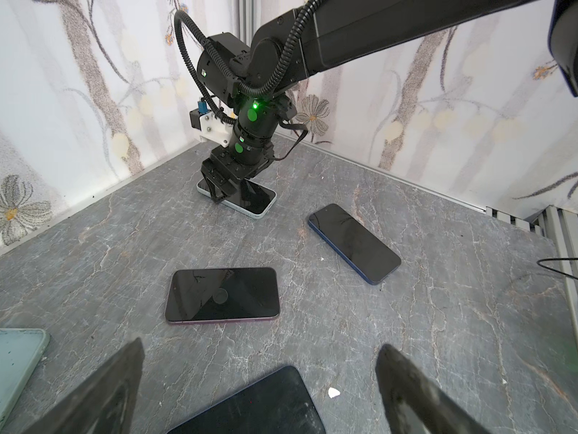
Query: From this vantage point, how far off is the dark phone at pixel (367, 255)? Give it in meters. Leave out the unit.
Result: 0.374
Query: The dark phone at pixel (367, 255): left or right of the hand?
Result: right
